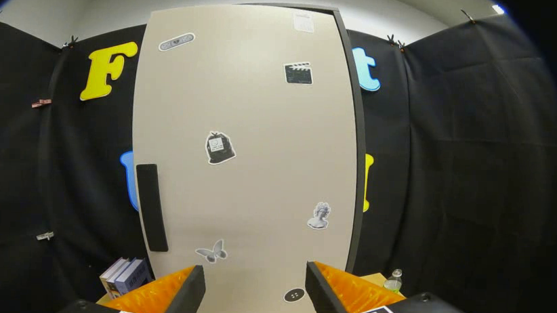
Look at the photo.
Do you think the surface at (133,267) or the surface at (86,215) is closer to the camera? the surface at (133,267)
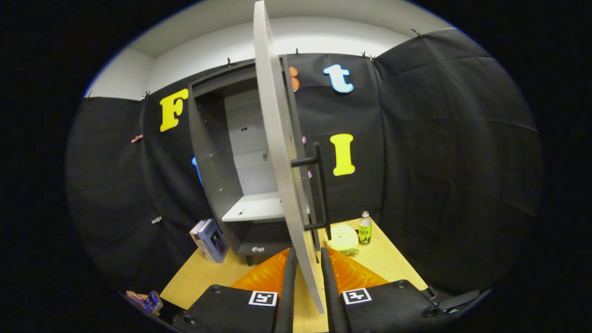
Do you think the wooden counter located at (394,263) or the small green bottle located at (365,228) is closer to the camera? the wooden counter
